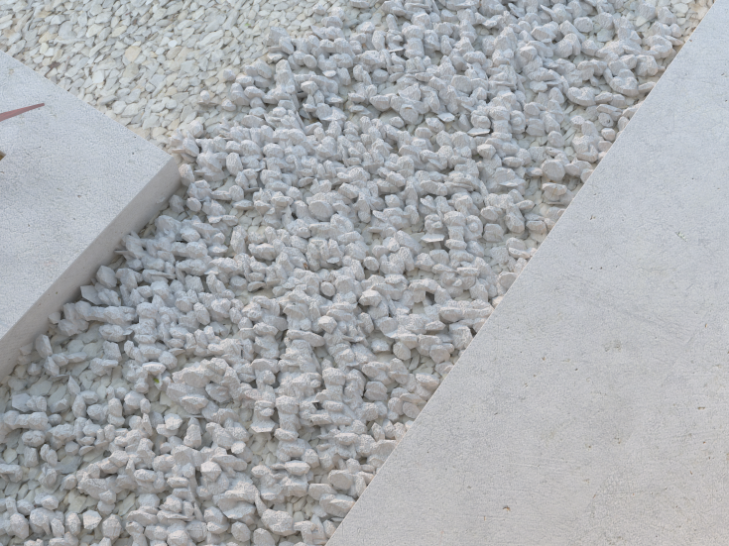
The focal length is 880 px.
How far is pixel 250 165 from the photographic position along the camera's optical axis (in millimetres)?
2207

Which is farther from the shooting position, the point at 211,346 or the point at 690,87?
the point at 690,87

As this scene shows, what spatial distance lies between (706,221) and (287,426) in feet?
3.60

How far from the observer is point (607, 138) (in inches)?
88.3

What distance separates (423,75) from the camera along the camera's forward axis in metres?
2.32

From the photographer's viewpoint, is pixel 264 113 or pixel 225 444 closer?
pixel 225 444

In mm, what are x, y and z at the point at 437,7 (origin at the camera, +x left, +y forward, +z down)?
(-203, 2478, -725)

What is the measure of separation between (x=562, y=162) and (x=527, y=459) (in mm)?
775

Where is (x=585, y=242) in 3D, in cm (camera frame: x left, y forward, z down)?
(-52, 206, -7)

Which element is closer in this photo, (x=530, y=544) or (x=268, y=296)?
(x=530, y=544)

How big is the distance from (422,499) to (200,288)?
719 mm

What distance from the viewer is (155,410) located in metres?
1.95

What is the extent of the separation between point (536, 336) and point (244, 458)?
70 centimetres

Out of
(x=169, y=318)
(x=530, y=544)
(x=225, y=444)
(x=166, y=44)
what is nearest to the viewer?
(x=530, y=544)

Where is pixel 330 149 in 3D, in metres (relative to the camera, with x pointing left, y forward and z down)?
(0.08, 2.22, -0.31)

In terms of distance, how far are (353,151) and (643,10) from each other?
36.1 inches

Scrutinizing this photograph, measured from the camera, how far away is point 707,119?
2216mm

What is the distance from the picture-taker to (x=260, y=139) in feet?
7.39

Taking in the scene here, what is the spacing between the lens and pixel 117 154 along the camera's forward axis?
2.14 metres

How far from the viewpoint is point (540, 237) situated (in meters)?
2.13

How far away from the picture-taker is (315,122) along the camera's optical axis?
2307mm

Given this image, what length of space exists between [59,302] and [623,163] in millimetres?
1381

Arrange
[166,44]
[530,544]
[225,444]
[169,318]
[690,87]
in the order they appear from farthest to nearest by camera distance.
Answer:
[166,44], [690,87], [169,318], [225,444], [530,544]
